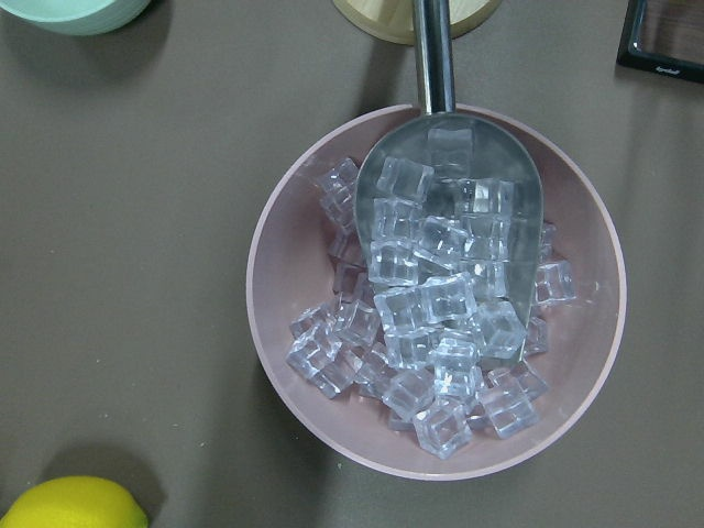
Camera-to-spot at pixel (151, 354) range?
~368 millimetres
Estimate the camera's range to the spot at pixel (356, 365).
~307 millimetres
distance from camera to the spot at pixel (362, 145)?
~299 millimetres
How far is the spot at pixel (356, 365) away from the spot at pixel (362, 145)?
~131 millimetres
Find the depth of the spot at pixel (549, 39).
~376 millimetres
